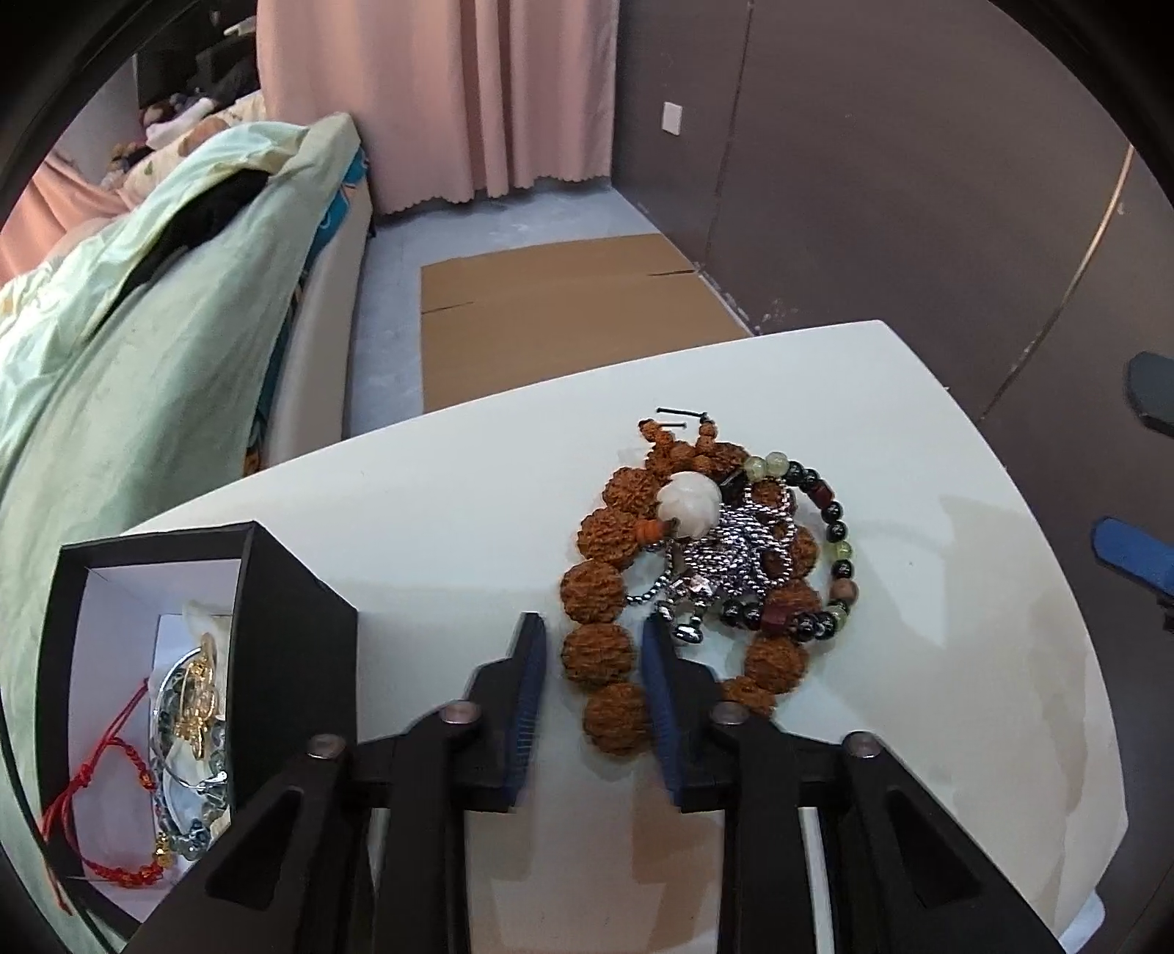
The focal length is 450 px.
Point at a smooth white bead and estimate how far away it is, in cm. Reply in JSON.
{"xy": [687, 507], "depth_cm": 12.1}
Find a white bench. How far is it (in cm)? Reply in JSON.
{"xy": [441, 507], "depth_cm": 14.7}
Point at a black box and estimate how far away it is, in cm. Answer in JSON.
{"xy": [287, 624], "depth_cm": 8.4}
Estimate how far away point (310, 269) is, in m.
0.557
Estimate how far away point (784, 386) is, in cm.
17.9
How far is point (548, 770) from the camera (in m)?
0.108
